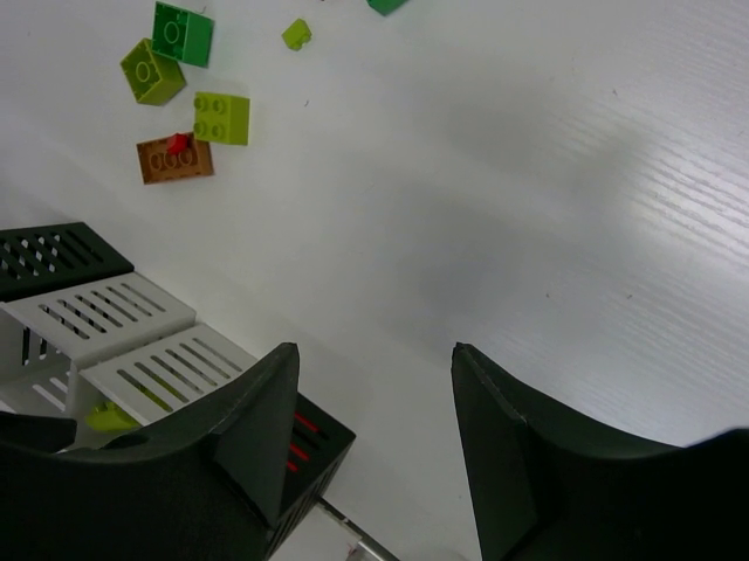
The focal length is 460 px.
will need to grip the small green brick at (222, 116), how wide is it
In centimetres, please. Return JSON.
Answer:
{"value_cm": 3.6}
